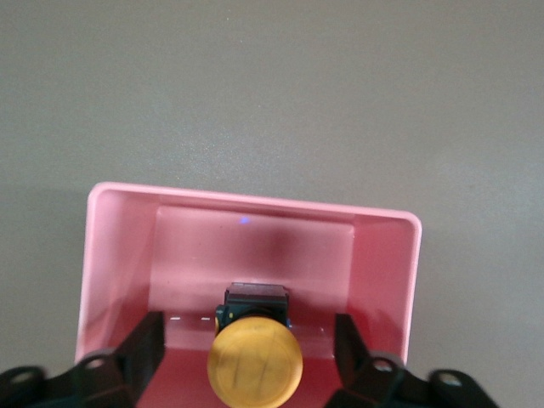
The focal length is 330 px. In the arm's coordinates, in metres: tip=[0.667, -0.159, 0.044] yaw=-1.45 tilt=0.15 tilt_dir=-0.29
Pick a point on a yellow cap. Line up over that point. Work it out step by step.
Yellow cap: pixel (256, 356)
Where the gripper would land: (252, 325)
Offset right in the image ≈ 0.002 m
Offset up in the image ≈ -0.001 m
Image right, in the arm's axes = (cos(yaw), sin(yaw)) = (cos(-1.45), sin(-1.45)) = (0.121, -0.993)
Image up, in the arm's axes = (-sin(yaw), cos(yaw)) = (0.993, 0.121)
Move = offset right × image right + offset up × image up = 0.002 × (0.121, -0.993) + (-0.001) × (0.993, 0.121) = (-0.001, -0.002) m
Goal = tip + move = (0.667, -0.159) + (-0.001, -0.002) = (0.666, -0.161) m
Distance to move = √((-0.001)² + (-0.002)²) = 0.002 m
Lined up to begin with (within 0.02 m)? 0.002 < 0.02, so yes
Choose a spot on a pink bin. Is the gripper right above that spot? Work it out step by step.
Pink bin: pixel (167, 250)
Where the gripper would land: (252, 325)
Offset right in the image ≈ -0.054 m
Offset up in the image ≈ 0.033 m
Image right, in the arm's axes = (cos(yaw), sin(yaw)) = (cos(-1.45), sin(-1.45)) = (0.121, -0.993)
Image up, in the arm's axes = (-sin(yaw), cos(yaw)) = (0.993, 0.121)
Move = offset right × image right + offset up × image up = -0.054 × (0.121, -0.993) + 0.033 × (0.993, 0.121) = (0.026, 0.058) m
Goal = tip + move = (0.667, -0.159) + (0.026, 0.058) = (0.693, -0.101) m
Distance to move = √(0.026² + 0.058²) = 0.064 m
Lined up (within 0.02 m)? 0.064 ≥ 0.02, so no
